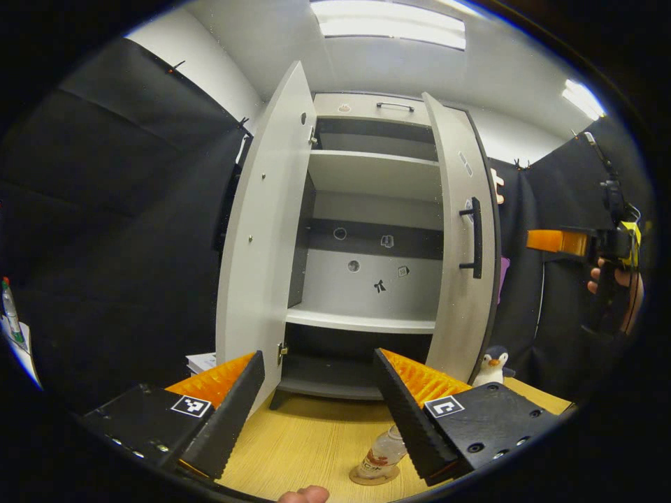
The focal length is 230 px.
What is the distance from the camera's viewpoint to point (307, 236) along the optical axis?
0.634 m

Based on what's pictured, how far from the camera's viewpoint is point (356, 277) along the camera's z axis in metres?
0.675

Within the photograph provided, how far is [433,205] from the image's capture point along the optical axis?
68.9 centimetres

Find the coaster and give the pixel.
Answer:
[374, 478]

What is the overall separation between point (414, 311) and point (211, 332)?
917 mm

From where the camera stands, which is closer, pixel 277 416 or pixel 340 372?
pixel 277 416

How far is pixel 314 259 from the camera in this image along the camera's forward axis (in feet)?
2.249

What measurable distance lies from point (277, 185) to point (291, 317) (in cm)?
28.1

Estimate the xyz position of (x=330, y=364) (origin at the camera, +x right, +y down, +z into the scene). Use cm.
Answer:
(-0.8, 35.9, 55.5)

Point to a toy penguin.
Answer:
(493, 365)

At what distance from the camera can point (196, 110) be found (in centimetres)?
66.7

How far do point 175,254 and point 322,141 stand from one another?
2.386 ft

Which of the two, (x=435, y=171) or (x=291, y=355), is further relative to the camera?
(x=291, y=355)

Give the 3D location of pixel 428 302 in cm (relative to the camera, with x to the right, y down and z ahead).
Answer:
(30.3, 18.6, 66.0)

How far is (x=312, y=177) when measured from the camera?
614 millimetres

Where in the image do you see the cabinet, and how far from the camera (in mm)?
(363,209), 696 mm

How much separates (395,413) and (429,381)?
0.026 meters

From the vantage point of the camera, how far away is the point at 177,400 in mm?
55

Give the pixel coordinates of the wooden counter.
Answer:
[307,440]

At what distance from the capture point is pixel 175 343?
0.677 meters
